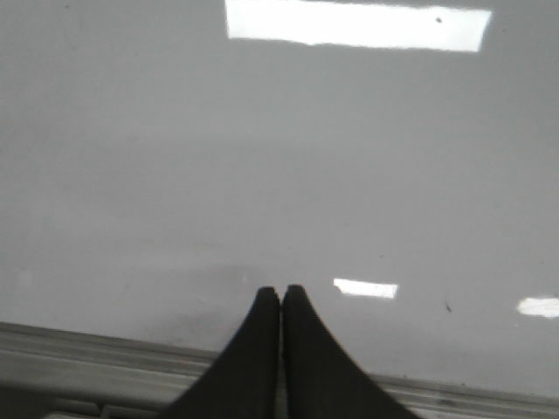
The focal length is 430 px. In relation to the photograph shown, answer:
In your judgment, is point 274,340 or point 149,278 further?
point 149,278

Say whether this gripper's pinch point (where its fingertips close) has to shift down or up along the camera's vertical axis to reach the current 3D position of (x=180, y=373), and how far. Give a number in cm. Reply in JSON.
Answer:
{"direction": "down", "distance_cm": 2.8}

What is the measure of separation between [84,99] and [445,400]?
165 mm

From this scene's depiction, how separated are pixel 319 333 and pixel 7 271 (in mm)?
125

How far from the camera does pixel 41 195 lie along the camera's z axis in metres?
0.157

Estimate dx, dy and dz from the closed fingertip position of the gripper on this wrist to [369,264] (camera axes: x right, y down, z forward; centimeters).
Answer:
(3.0, -0.9, 3.4)

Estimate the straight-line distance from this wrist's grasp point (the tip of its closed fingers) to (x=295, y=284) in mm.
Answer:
36

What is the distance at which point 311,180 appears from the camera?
0.154 meters

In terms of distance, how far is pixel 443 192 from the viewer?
15.2 centimetres

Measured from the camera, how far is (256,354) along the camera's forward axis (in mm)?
81

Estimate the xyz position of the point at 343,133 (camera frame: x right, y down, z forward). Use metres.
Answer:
(0.022, -0.024, 0.155)

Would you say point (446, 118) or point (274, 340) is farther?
point (446, 118)

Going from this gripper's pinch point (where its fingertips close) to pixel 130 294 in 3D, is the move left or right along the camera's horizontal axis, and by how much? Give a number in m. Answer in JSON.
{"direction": "left", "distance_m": 0.055}

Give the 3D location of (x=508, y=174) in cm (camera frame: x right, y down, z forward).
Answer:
(7.9, -0.9, 15.2)

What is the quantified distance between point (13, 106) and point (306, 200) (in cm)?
11.4

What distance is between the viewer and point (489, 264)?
15.0 cm

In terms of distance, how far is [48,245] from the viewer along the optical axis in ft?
0.510

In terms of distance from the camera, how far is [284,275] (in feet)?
0.500

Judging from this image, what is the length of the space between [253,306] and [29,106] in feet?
0.395

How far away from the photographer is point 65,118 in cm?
15.9

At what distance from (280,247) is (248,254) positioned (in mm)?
12

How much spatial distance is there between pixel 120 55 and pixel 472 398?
173mm

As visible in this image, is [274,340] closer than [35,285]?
Yes

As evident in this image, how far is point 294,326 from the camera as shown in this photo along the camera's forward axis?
0.325 ft

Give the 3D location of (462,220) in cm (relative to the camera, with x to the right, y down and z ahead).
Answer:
(6.3, 0.7, 15.1)
